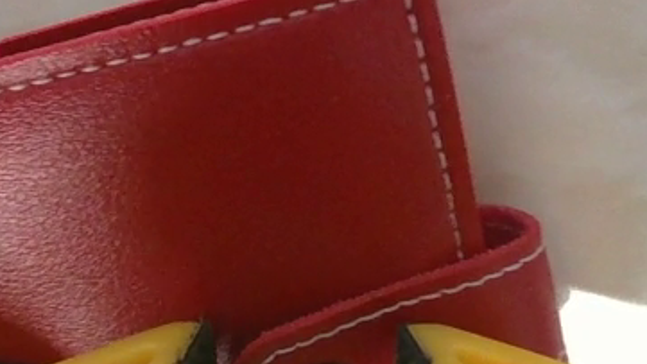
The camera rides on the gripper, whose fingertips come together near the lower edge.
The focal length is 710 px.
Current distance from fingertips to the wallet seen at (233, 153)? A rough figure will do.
3 centimeters
